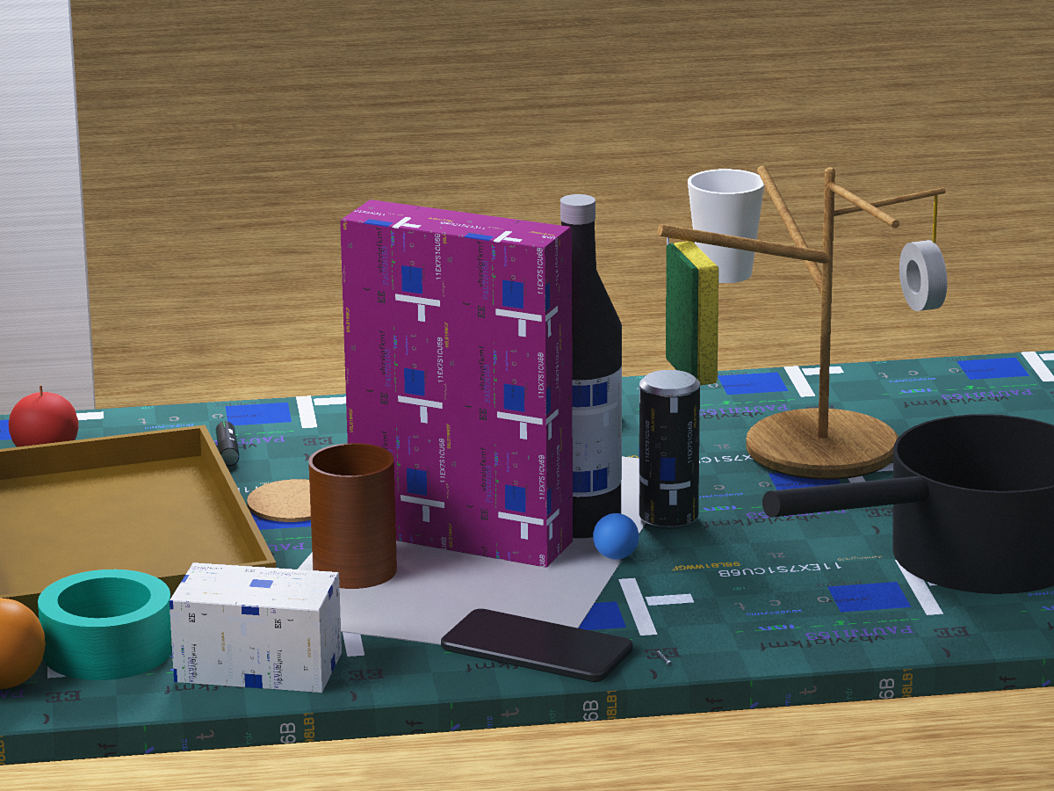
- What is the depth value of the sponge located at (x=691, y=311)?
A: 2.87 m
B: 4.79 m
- A
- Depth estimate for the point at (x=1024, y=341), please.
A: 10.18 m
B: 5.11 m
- B
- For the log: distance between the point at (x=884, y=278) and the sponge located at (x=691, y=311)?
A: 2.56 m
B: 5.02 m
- A
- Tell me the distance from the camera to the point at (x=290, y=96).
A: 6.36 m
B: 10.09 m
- A
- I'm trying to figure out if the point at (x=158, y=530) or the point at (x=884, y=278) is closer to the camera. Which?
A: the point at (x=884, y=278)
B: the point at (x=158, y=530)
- B
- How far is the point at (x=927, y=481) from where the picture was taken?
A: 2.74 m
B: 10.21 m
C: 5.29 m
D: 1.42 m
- A
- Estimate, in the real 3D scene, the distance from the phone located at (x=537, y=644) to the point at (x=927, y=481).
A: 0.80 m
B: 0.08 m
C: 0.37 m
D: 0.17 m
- C
